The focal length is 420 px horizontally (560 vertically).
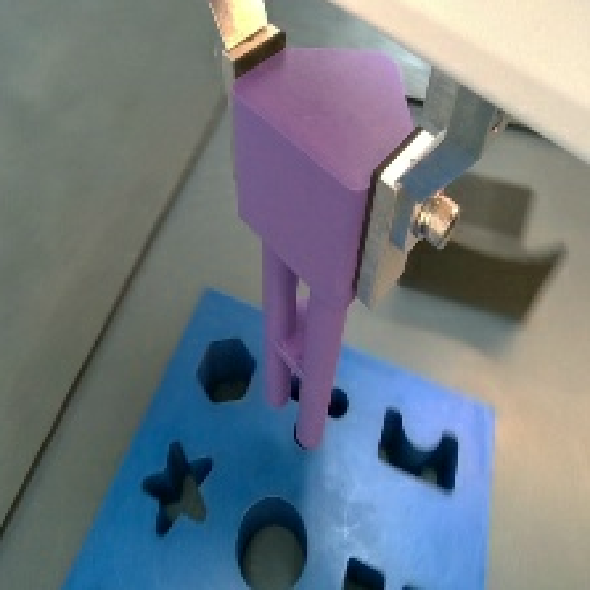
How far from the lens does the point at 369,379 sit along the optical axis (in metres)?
0.296

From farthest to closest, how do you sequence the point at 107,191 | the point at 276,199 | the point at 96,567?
the point at 107,191, the point at 96,567, the point at 276,199

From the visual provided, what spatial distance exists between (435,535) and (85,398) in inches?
10.90

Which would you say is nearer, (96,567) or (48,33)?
(96,567)

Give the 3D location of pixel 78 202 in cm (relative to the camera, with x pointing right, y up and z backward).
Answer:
(-18.6, 5.9, -34.9)

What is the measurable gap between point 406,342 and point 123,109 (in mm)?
309

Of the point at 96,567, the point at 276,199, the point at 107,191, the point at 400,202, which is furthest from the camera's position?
the point at 107,191

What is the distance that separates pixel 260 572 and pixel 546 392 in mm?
259

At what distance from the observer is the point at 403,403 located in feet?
0.948

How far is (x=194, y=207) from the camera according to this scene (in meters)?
0.444

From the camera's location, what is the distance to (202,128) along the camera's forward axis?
1.620 ft

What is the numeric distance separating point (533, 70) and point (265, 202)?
0.321 feet

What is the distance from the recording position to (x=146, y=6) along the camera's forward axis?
0.412m

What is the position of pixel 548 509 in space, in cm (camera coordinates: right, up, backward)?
(18.8, -11.9, -30.7)

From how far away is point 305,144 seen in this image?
0.130 m

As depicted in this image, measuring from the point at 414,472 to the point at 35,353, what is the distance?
0.294 m

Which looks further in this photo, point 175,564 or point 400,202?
point 175,564

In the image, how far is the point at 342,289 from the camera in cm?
14.7

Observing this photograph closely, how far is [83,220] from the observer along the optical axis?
352 millimetres

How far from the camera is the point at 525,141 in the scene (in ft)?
1.663

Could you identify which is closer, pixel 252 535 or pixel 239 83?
pixel 239 83

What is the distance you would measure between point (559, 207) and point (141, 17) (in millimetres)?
464

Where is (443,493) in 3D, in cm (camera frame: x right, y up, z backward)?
(9.3, -9.4, -26.1)
